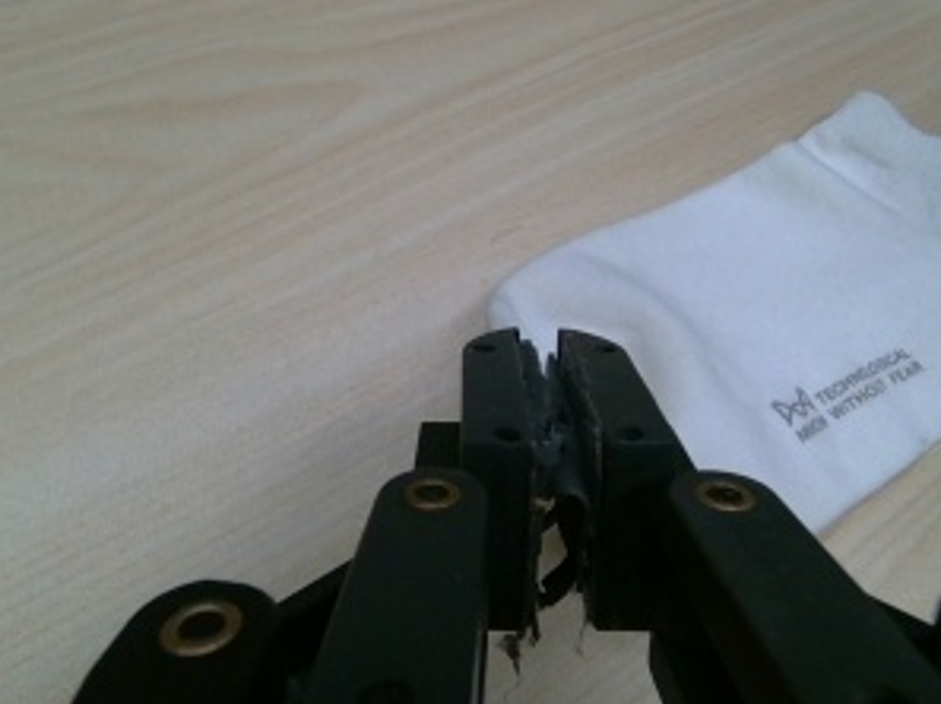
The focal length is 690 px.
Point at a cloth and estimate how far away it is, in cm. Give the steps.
Position in the image: (831, 302)
Endpoints: (747, 170), (910, 460)
Span in pixels = sqrt((910 - 747)**2 + (460 - 170)**2) = 333 px
Actual span ~ 8.6 cm
Depth = focal length * actual span / span in pixels = 690 * 8.6 / 333 = 17.8 cm
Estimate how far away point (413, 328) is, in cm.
15.2
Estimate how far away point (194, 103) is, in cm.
17.5
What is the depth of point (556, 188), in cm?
17.7
